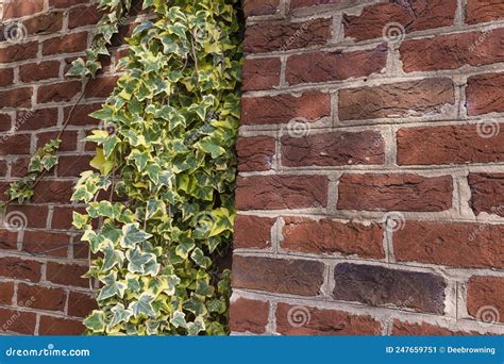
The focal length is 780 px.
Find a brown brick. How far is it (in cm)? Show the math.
Position in the image: (397, 99)
Edge pixels: (339, 106), (454, 93)
Apparent size = √((454 - 339)² + (106 - 93)²) = 116 px
Physical size ≈ 20.3 cm
Depth = focal length × physical size / apparent size = 780 × 20.3 / 116 = 136.5 cm
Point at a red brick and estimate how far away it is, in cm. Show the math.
Position in the image: (395, 192)
Edge pixels: (339, 192), (451, 193)
Apparent size = √((451 - 339)² + (193 - 192)²) = 112 px
Physical size ≈ 19.5 cm
Depth = focal length × physical size / apparent size = 780 × 19.5 / 112 = 135.8 cm
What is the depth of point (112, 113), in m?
1.67
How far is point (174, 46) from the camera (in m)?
1.66
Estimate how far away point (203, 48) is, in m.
1.67
